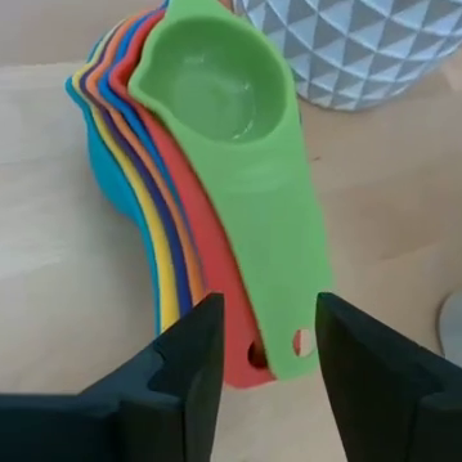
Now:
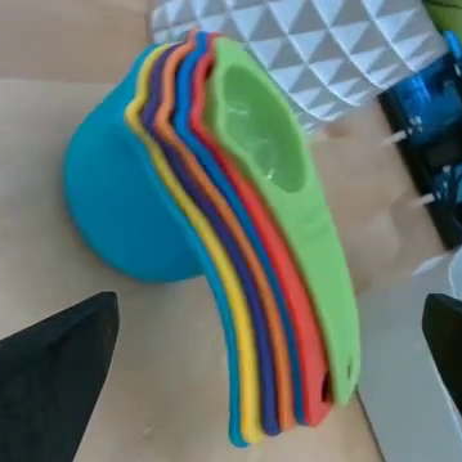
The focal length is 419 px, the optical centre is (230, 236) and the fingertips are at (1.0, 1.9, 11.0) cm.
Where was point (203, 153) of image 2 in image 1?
[124, 109]
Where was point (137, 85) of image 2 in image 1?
[96, 51]
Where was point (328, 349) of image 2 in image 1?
[254, 312]
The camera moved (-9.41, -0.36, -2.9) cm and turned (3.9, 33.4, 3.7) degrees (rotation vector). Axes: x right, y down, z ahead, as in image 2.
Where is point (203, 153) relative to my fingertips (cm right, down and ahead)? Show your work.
Same point in image 1: (124, 109)
Lens distortion: small
Corrected for the turn = (124, 109) rotated by (-3.9, -33.4, -3.7) degrees = (-234, 112)
Shift in x = -234 - 203 = -437 px
Pixels from centre = -234 - 230 = -464 px
Depth = (focal length · move right - pixels from centre · move ahead) / shift = (419 · (-9.41) - (-464) · (-2.9)) / (-437) = (-3942.79 - 1345.6) / (-437) = -5288.39 / (-437) = 12.1 cm
Right of the camera = (x - centre x) · depth / focal length = (203 - 230) · 12.1 / 419 = -0.8 cm
Down from the camera = (y - centre y) · depth / focal length = (153 - 236) · 12.1 / 419 = -2.4 cm
Offset = (right, down, depth) - fingertips = (-0.8, -2.4, 12.1) - (1.0, 1.9, 11.0) = (-1.8, -4.3, 1.1) cm
Would the fingertips close on that exact spot? no
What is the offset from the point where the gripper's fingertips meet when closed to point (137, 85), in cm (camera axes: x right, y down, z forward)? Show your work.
Same point in image 1: (96, 51)
Lens distortion: small
Corrected for the turn = (96, 51) rotated by (-3.9, -33.4, -3.7) degrees = (-296, 23)
Shift in x = -296 - 137 = -433 px
Pixels from centre = -296 - 230 = -526 px
Depth = (focal length · move right - pixels from centre · move ahead) / shift = (419 · (-9.41) - (-526) · (-2.9)) / (-433) = (-3942.79 - 1525.4) / (-433) = -5468.19 / (-433) = 12.6 cm
Right of the camera = (x - centre x) · depth / focal length = (137 - 230) · 12.6 / 419 = -2.8 cm
Down from the camera = (y - centre y) · depth / focal length = (85 - 236) · 12.6 / 419 = -4.5 cm
Offset = (right, down, depth) - fingertips = (-2.8, -4.5, 12.6) - (1.0, 1.9, 11.0) = (-3.8, -6.4, 1.6) cm
Would the fingertips close on that exact spot? no
